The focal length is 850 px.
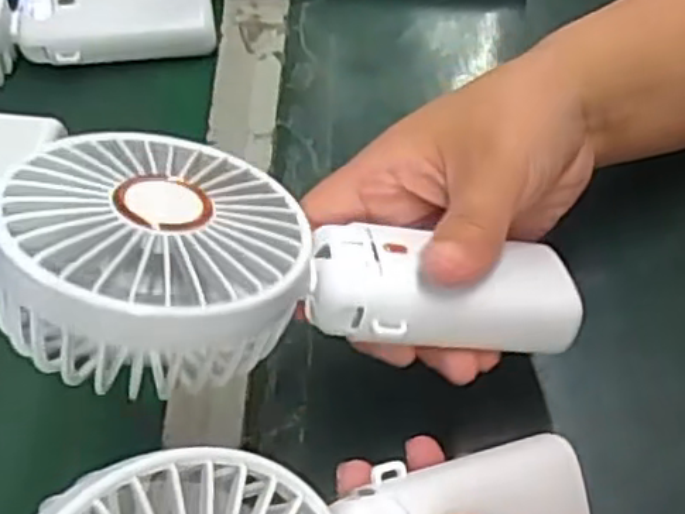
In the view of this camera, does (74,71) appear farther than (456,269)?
Yes

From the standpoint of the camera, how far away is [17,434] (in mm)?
368

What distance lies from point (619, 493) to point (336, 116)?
0.221 meters

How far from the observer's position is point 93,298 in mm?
231

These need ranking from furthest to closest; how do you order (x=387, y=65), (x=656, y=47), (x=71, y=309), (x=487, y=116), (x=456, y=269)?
(x=387, y=65) → (x=656, y=47) → (x=487, y=116) → (x=456, y=269) → (x=71, y=309)

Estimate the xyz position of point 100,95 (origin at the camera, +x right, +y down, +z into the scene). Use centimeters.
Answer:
(-12.3, -8.5, 47.7)

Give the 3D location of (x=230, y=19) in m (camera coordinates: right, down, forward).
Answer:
(-0.058, -0.128, 0.475)

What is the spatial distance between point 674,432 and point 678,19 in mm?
171

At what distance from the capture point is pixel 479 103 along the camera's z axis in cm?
30.3

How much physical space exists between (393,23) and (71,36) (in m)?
0.160

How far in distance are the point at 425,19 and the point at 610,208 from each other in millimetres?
154

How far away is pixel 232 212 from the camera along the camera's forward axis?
26.8 cm

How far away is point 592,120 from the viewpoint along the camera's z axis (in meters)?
0.323

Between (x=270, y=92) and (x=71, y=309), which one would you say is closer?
(x=71, y=309)

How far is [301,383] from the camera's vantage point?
0.353 meters

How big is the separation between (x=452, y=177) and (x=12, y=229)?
0.133m

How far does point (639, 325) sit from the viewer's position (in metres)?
0.356

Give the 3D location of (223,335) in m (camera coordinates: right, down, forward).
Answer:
(-0.031, 0.021, 0.243)

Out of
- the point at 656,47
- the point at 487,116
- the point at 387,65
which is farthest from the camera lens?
the point at 387,65

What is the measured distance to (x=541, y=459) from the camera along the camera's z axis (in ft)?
0.920

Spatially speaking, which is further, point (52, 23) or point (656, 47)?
point (52, 23)

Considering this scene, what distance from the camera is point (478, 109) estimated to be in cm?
30.1

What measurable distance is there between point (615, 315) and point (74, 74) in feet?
0.988
